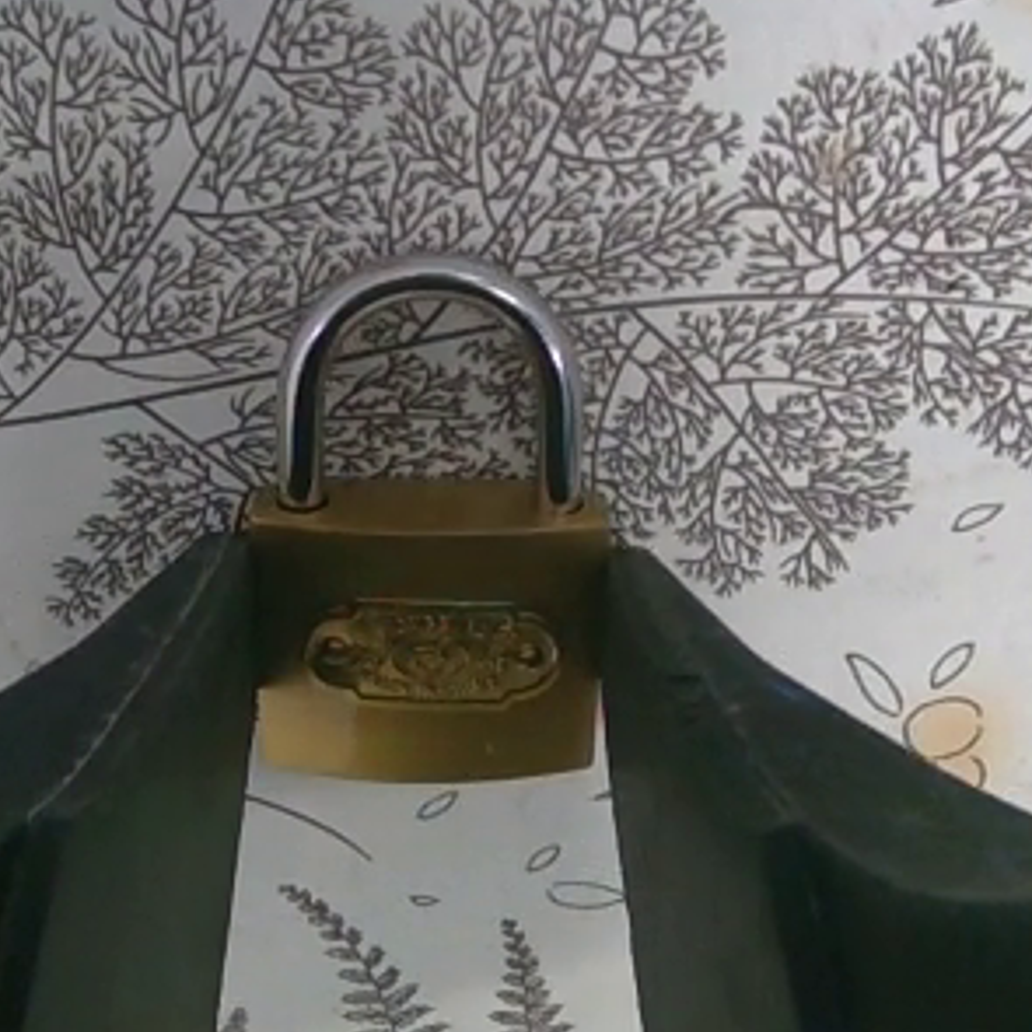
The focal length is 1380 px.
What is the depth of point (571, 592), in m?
0.141
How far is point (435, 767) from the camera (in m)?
0.147
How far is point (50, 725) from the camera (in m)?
0.093
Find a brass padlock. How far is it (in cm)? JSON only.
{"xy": [425, 606], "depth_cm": 14.1}
